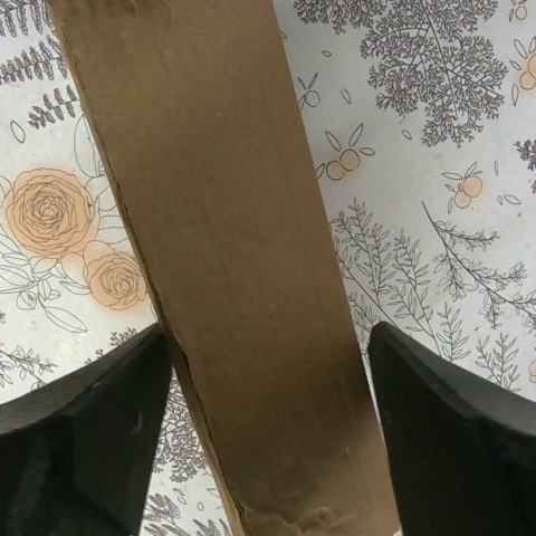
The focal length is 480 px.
### Would the gripper's fingertips pass the floral-patterned table cover @ (516, 122) on a forward move of 0.23 m? (yes/no)
yes

### Does the cardboard @ (178, 60) appear to the left or to the right of the floral-patterned table cover @ (516, 122) in the frame?
left

### For the floral-patterned table cover @ (516, 122) to reach the cardboard @ (178, 60), which depth direction relative to the camera is needed: farther or closer?
closer

